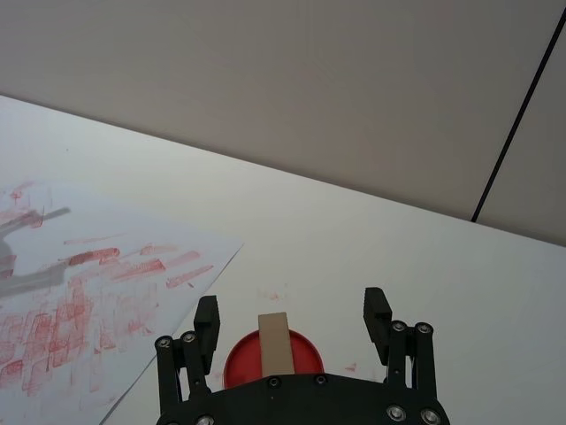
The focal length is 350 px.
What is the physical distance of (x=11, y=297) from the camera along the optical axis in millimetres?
271

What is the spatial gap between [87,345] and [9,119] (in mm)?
480

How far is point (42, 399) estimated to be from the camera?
0.212 m

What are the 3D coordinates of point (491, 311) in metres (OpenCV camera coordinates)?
(0.170, 0.081, 0.284)

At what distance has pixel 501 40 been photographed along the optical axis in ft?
1.029

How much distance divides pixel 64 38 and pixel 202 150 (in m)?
0.266

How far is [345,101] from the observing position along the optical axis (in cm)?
39.0

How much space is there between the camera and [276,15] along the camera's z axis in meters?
0.375

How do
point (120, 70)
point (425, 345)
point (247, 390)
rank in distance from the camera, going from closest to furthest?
point (247, 390), point (425, 345), point (120, 70)

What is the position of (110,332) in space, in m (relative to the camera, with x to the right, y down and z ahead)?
(-0.127, 0.087, 0.251)

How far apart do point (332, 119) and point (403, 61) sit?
96mm

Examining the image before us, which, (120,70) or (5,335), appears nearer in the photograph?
(5,335)

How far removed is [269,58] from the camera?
0.399 m

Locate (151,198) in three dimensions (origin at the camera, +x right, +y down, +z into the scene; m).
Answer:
(-0.148, -0.016, 0.385)

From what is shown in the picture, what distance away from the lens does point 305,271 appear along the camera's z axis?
1.020 feet

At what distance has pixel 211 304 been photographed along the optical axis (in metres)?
0.168

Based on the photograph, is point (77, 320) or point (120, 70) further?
point (120, 70)

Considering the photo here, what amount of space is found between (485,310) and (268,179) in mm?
264

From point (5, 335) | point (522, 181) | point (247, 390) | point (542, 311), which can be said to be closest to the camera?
point (247, 390)

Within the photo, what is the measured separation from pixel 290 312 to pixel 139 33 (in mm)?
406

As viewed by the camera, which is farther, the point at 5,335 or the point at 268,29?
the point at 268,29

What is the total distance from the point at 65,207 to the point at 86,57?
0.262 m

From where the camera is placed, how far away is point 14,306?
0.264 m
